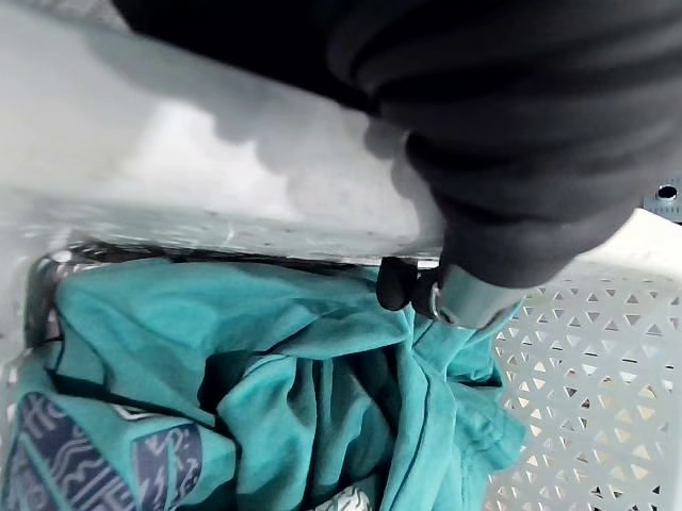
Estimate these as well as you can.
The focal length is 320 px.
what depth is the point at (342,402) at 14.1 centimetres
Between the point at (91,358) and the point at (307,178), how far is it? 9.4 centimetres
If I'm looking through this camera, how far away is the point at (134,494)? 8.5 centimetres
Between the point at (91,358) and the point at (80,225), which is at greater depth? the point at (91,358)
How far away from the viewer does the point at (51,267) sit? 10.1 centimetres
